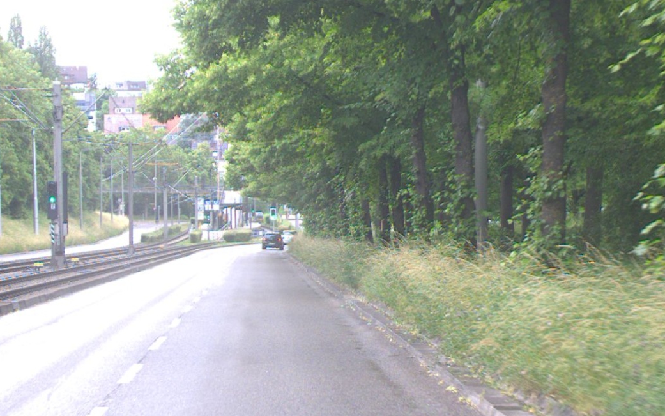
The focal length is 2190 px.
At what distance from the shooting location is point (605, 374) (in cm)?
1390

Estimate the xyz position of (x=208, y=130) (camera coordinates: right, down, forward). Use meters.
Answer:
(-3.02, -1.88, 53.38)

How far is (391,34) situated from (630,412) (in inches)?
1095

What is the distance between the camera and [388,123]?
174ft

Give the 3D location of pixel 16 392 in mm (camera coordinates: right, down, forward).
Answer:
(-2881, 1661, 19847)

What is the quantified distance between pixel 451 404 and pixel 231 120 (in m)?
34.8

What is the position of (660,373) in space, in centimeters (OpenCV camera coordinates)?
(184, 92, 1230)

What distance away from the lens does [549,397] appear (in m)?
17.1

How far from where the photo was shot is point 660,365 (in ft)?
40.2

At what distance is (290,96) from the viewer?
58.4 m

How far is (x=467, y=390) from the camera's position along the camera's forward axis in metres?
20.4

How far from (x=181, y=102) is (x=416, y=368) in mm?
29643

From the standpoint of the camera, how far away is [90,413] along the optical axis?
1764cm

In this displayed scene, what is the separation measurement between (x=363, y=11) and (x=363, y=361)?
42.5 feet

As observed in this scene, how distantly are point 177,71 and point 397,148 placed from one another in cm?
592

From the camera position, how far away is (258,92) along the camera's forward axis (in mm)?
51293

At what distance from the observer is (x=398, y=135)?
52123 millimetres
